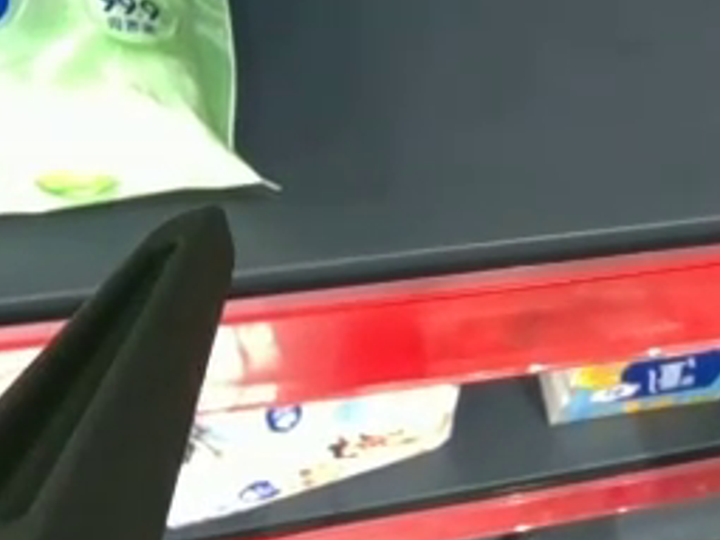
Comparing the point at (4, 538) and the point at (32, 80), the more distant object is the point at (32, 80).
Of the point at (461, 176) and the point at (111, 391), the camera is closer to the point at (111, 391).
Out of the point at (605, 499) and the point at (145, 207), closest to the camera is the point at (145, 207).
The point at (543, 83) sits 0.300 m from the camera.
